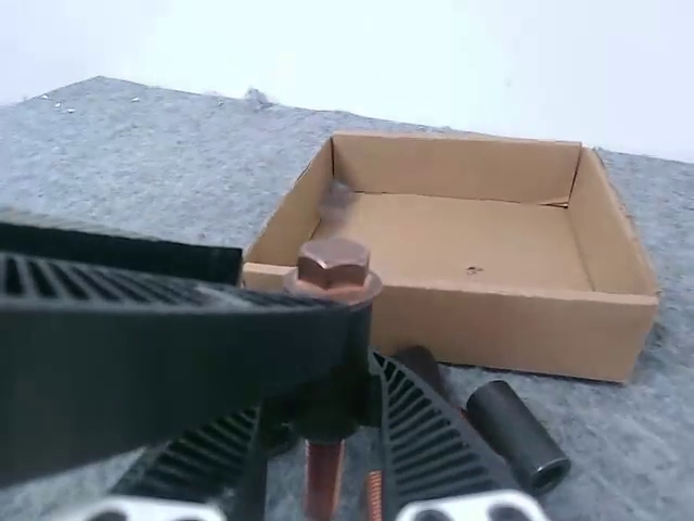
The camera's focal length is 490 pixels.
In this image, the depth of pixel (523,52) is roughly 16.3 inches.
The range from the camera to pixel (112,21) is 21.8 inches.
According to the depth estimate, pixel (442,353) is 8.7 inches from the camera.
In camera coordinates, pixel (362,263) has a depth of 4.2 inches.
